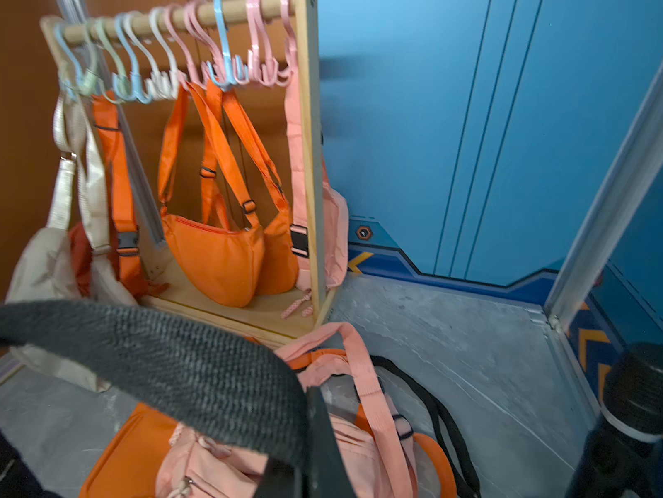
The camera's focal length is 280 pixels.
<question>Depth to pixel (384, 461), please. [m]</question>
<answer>0.385 m</answer>
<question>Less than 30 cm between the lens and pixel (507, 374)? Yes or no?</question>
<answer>no</answer>
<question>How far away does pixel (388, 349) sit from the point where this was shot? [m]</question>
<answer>0.600 m</answer>
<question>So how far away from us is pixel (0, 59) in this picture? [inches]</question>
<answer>20.5 in</answer>
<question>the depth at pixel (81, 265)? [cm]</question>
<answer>61.0 cm</answer>
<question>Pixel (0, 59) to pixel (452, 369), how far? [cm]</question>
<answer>111.4 cm</answer>
